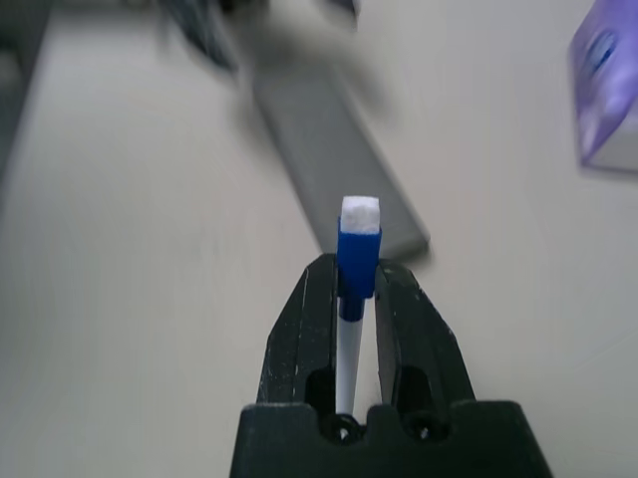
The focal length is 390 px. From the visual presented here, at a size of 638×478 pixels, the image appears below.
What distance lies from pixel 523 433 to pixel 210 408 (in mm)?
185

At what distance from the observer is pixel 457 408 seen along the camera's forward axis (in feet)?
0.209

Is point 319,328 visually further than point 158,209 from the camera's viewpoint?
No

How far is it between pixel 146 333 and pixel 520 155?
10.54 inches

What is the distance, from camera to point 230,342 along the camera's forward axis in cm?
22.6

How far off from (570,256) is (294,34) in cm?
26.9

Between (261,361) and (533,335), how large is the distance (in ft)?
0.503

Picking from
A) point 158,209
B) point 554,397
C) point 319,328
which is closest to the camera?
point 319,328

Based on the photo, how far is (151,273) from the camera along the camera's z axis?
0.244 meters

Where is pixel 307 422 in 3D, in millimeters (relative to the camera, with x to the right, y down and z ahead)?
(-1, 30, 63)

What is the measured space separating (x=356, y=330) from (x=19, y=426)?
0.198 m

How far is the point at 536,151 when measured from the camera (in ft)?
0.905

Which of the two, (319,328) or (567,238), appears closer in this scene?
(319,328)

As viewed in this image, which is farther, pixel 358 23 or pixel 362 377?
pixel 358 23

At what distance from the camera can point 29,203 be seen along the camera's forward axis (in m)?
0.267

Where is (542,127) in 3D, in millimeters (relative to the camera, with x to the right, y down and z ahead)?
(162, -76, 284)

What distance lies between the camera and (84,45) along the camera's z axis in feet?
1.102

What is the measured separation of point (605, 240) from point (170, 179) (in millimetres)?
283

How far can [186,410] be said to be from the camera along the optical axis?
0.691 ft

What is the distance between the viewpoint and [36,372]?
0.220 meters

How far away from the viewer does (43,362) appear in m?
0.222

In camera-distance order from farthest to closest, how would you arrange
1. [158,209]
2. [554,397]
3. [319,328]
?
1. [158,209]
2. [554,397]
3. [319,328]

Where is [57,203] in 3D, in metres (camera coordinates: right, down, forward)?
(-0.175, -0.020, 0.267)
